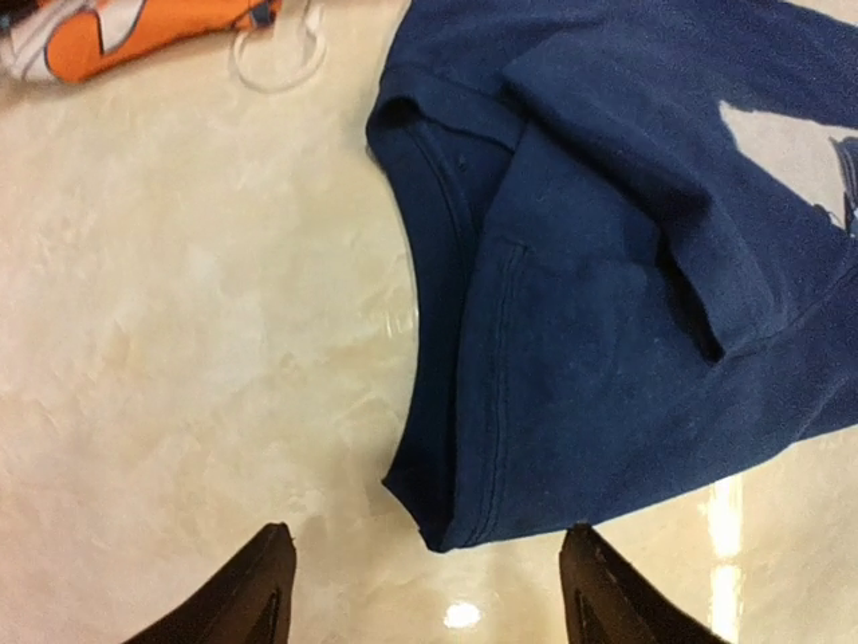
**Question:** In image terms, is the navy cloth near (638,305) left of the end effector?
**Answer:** No

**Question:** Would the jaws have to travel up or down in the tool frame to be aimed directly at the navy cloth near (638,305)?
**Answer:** Up

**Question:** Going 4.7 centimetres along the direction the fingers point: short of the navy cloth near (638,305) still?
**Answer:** Yes

